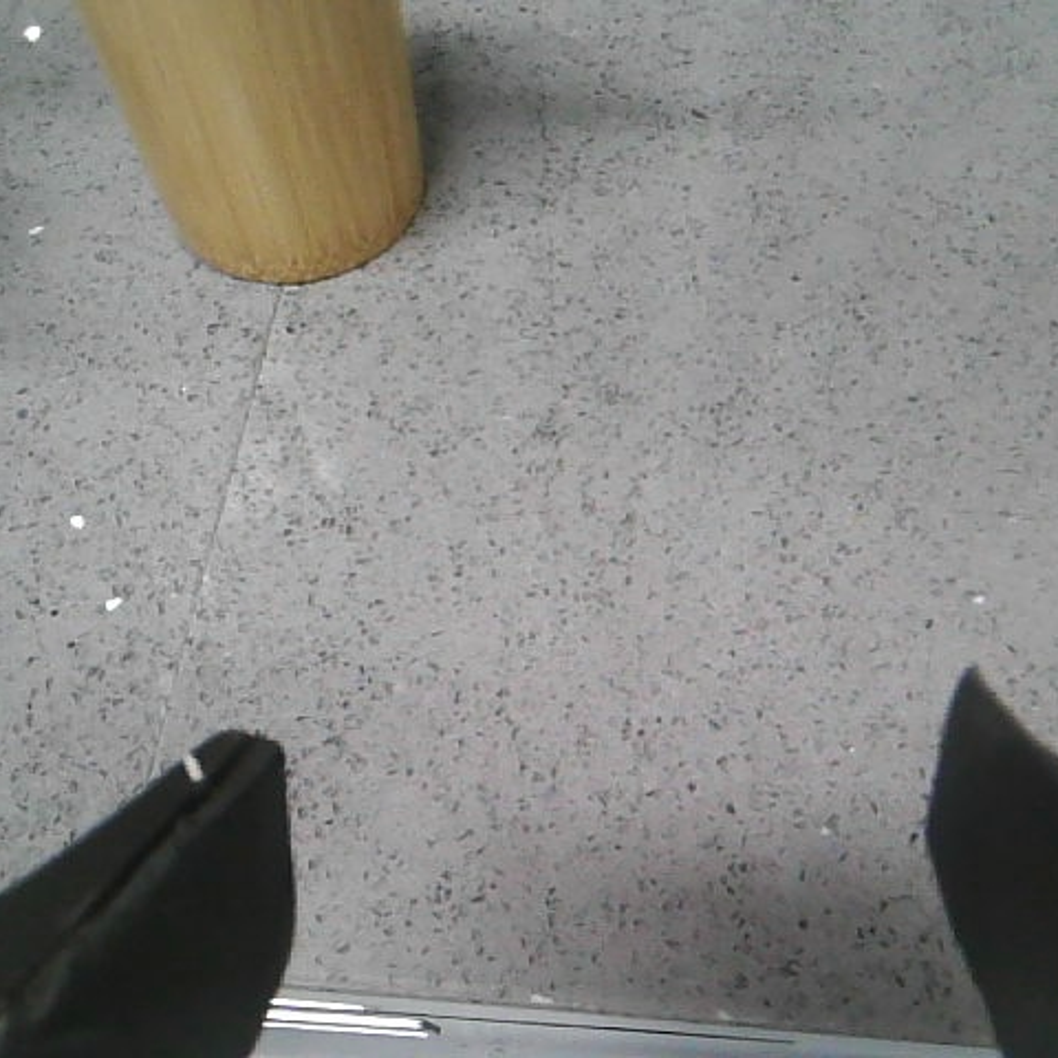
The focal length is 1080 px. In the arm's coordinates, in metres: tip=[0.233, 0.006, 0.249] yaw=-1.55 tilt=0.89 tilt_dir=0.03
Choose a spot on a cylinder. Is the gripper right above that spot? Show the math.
Cylinder: at (270, 109)
Going straight down, the gripper lands at: (621, 980)
Error right in the picture ≈ -0.083 m
Error up in the picture ≈ 0.194 m
Picture right, in the arm's axes = (cos(yaw), sin(yaw)) = (cos(-1.55), sin(-1.55)) = (0.021, -1.000)
Picture up, in the arm's axes = (-sin(yaw), cos(yaw)) = (1.000, 0.021)
Move = error right × picture right + error up × picture up = -0.083 × (0.021, -1.000) + 0.194 × (1.000, 0.021) = (0.192, 0.087) m
Target = tip + move = (0.233, 0.006) + (0.192, 0.087) = (0.425, 0.093) m
Length of the move = √(0.192² + 0.087²) = 0.211 m
Lined up (within 0.02 m)? 0.211 ≥ 0.02, so no
